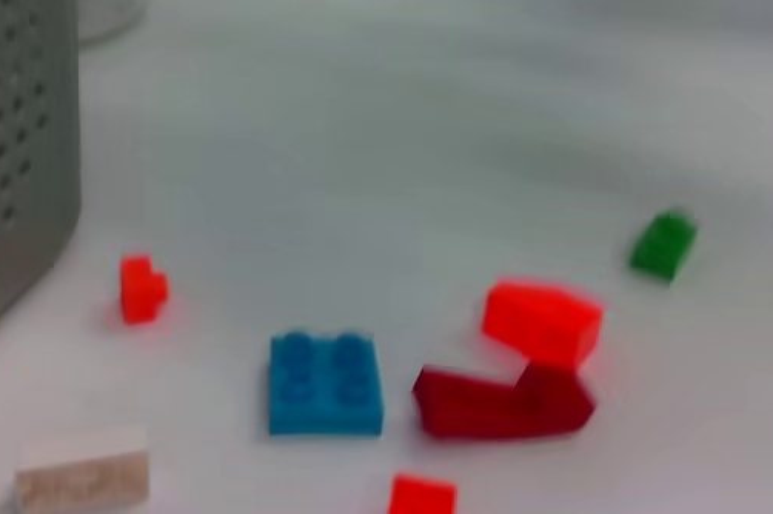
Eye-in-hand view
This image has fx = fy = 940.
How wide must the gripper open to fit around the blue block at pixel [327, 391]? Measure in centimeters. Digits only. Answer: 3.1
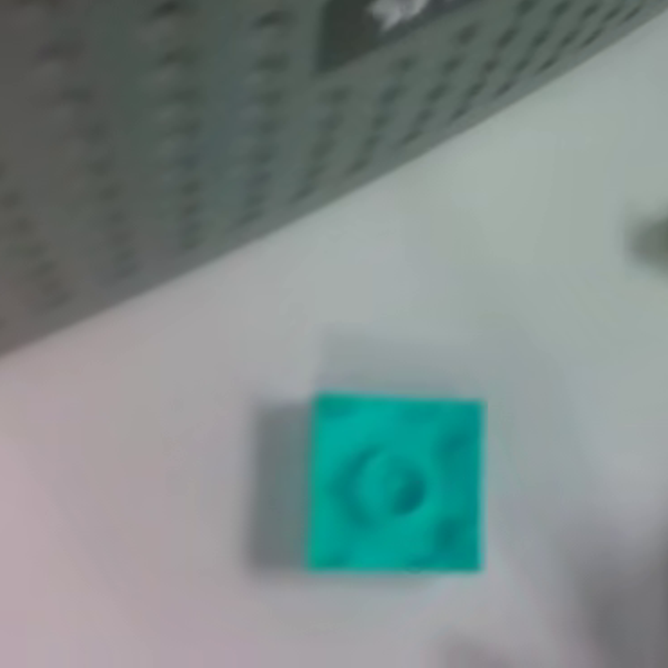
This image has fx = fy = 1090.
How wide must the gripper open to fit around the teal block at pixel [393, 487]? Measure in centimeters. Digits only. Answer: 3.1
